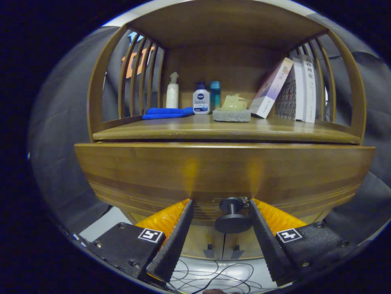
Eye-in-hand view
the drawer located at (223, 171) distance from lens: 134 millimeters
point (326, 109) depth: 191 millimeters
point (203, 136) camera distance: 142 millimeters
range to point (289, 110): 303 millimeters
point (294, 189) distance from viewpoint: 124 millimeters
